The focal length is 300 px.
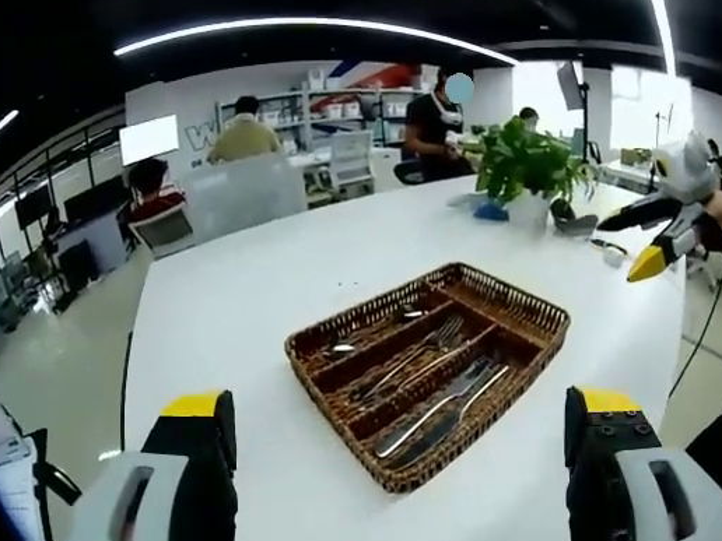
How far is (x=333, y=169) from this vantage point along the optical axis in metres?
2.641

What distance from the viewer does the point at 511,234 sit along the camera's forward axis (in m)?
0.758

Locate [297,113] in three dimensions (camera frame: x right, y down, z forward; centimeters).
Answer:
(-115.1, -268.6, 451.6)

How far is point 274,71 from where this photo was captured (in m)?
4.025

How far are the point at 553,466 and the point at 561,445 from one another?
31mm

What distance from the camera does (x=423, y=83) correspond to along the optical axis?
482.8 cm

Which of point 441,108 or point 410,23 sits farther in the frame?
point 410,23

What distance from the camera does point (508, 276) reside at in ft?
1.856

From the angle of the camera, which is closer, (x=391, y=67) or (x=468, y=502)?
(x=468, y=502)

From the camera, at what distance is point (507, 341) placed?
36.6 cm

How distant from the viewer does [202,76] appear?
11.803 ft

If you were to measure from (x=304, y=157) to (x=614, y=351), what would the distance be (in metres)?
3.474

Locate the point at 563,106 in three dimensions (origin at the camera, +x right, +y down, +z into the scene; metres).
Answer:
(3.463, -2.904, 3.679)

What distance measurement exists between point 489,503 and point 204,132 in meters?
5.375

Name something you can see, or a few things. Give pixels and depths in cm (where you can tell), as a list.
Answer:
- brown wicker cutlery tray (339, 414)
- potted green plant (529, 169): 65.2 cm
- white table (249, 274): 69.6 cm

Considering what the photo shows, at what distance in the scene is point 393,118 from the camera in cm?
484.6

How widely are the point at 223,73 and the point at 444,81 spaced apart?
4.256 metres

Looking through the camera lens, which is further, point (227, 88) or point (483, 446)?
point (227, 88)
